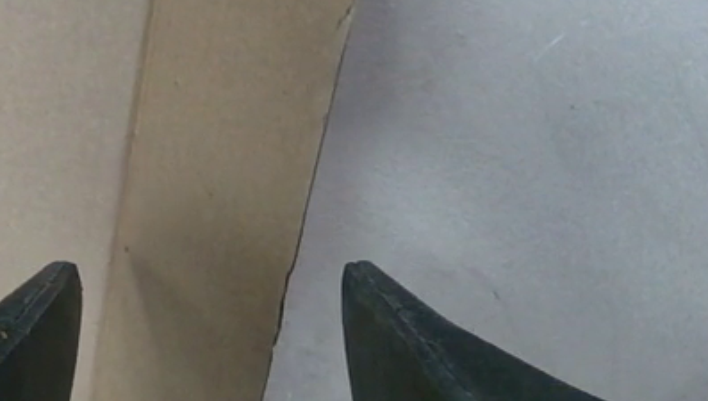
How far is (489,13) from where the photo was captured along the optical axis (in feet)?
0.600

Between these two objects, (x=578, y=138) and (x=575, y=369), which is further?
(x=575, y=369)

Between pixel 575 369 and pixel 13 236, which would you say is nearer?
pixel 13 236

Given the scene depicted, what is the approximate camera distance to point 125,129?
172mm

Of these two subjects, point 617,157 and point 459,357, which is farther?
point 617,157

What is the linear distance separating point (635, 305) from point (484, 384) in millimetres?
141

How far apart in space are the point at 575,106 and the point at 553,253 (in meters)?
0.038

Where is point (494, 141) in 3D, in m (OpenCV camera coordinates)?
(0.032, -0.014, 0.194)

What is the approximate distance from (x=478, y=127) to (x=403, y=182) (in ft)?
0.071

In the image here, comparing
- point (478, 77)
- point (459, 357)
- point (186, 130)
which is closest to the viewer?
point (459, 357)

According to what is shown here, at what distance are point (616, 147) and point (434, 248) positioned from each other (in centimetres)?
5.0

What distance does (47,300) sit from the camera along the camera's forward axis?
0.367 ft

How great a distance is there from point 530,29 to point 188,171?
3.36 inches

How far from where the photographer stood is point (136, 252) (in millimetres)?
177

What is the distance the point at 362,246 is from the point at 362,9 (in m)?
0.057

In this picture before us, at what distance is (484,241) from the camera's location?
202 millimetres

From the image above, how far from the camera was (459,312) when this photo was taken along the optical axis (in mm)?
207

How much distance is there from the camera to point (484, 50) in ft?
0.609

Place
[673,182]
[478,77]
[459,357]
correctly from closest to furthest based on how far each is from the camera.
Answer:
[459,357] < [478,77] < [673,182]

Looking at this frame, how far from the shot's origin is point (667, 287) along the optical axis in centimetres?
21.8

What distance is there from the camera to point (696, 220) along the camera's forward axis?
8.39 inches

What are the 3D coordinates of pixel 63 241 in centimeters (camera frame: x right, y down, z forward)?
(-7.0, 1.0, 17.7)

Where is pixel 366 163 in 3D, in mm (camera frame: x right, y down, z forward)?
(2, -9, 188)
